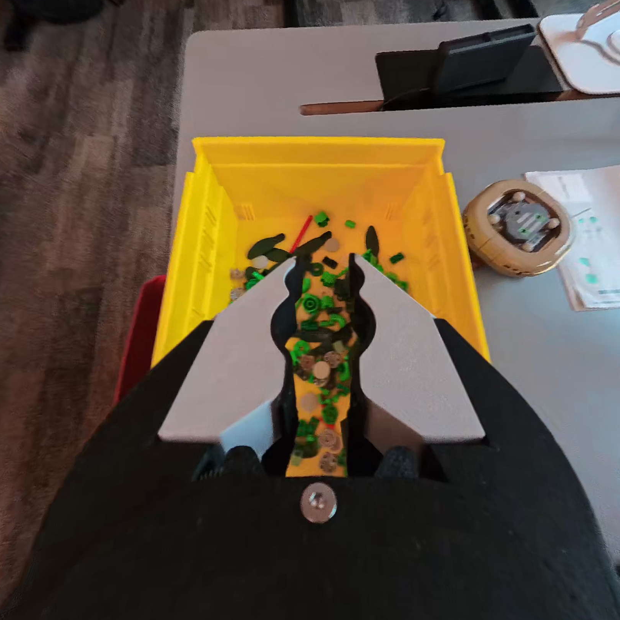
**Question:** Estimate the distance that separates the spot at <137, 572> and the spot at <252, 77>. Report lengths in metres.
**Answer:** 0.513 metres

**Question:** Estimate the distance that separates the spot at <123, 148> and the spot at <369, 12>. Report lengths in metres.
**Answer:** 1.397 metres

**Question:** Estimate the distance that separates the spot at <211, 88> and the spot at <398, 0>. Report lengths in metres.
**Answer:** 1.836 metres

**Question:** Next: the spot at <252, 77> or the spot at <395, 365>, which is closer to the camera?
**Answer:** The spot at <395, 365>

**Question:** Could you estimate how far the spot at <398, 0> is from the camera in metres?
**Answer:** 1.489 metres

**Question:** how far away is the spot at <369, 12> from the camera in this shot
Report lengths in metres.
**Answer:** 1.464 metres

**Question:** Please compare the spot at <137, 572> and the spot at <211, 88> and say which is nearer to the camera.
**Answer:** The spot at <137, 572>

